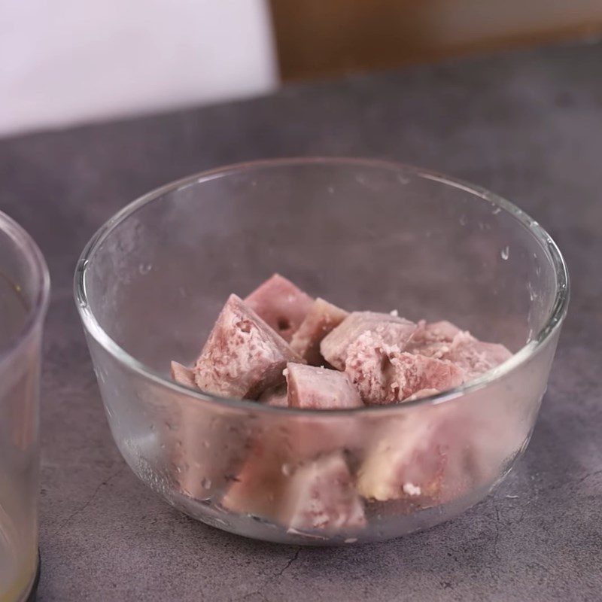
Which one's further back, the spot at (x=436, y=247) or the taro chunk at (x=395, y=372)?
I'd go with the spot at (x=436, y=247).

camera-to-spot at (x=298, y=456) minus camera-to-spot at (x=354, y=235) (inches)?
Depth difference is -6.6in.

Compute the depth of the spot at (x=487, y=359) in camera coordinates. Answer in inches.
It's 19.2in away.

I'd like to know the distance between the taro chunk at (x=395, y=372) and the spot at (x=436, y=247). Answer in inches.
Estimated: 4.6in.

